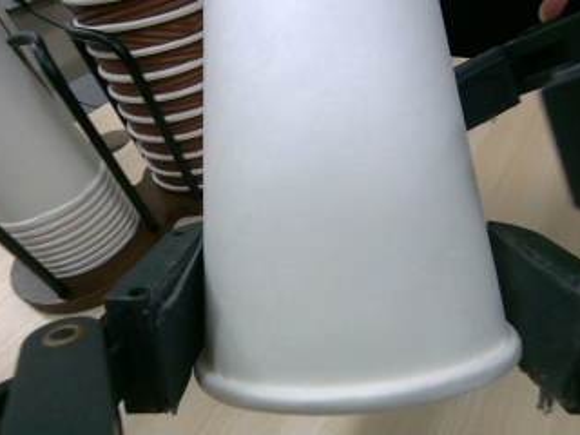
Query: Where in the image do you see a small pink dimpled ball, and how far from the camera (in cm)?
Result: There isn't a small pink dimpled ball in this view.
